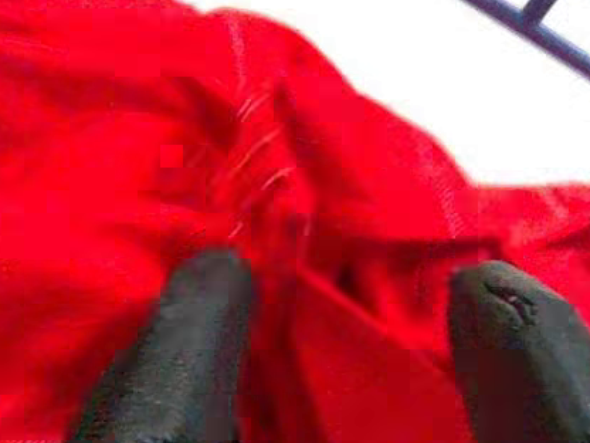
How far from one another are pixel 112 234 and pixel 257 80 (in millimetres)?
54

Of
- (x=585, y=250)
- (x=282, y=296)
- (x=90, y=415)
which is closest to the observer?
(x=90, y=415)

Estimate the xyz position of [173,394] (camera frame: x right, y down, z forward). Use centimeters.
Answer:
(-1.3, 1.9, 6.2)

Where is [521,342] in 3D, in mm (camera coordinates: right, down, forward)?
(28, 15, 71)

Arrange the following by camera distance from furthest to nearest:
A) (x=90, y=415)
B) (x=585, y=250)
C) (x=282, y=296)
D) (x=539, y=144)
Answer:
(x=539, y=144) > (x=585, y=250) > (x=282, y=296) > (x=90, y=415)

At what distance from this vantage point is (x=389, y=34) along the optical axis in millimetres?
277

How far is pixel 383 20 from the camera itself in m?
0.285

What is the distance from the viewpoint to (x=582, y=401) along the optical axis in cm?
6.0

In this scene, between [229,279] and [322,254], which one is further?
[322,254]

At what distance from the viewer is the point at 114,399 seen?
62mm

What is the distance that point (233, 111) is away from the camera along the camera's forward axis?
5.11 inches

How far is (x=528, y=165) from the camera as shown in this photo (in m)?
0.226

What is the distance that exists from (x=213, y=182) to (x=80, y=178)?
27mm

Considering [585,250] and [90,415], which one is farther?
[585,250]

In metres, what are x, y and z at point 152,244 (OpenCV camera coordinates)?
(-0.026, 0.005, 0.106)

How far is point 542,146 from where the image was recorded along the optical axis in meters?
0.237

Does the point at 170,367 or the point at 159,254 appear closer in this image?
the point at 170,367

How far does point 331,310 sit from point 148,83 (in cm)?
6.7

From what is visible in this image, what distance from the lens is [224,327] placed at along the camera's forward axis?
0.073 meters

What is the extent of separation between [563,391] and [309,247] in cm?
6.2

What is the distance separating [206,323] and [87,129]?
0.242 feet

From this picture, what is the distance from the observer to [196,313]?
0.074 metres
